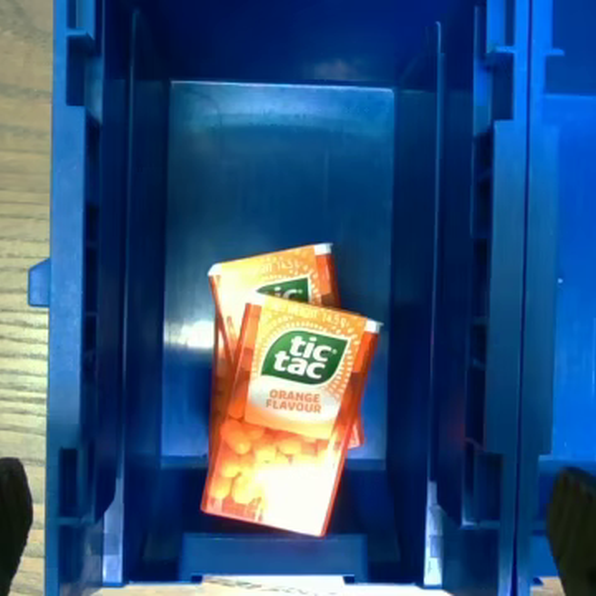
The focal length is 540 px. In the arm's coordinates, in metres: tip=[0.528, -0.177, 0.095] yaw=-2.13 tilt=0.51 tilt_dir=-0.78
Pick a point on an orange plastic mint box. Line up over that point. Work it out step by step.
Orange plastic mint box: pixel (308, 345)
Going straight down, the gripper lands at: (267, 437)
Gap right in the image ≈ 0.010 m
Gap up in the image ≈ 0.025 m
Image right, in the arm's axes = (cos(yaw), sin(yaw)) = (cos(-2.13), sin(-2.13)) = (-0.531, -0.848)
Image up, in the arm's axes = (-sin(yaw), cos(yaw)) = (0.848, -0.531)
Move = gap right × image right + gap up × image up = 0.010 × (-0.531, -0.848) + 0.025 × (0.848, -0.531) = (0.016, -0.022) m
Target = tip + move = (0.528, -0.177) + (0.016, -0.022) = (0.544, -0.199) m
Distance to move = √(0.016² + (-0.022)²) = 0.027 m
Already lined up (within 0.02 m)? 0.027 ≥ 0.02, so no
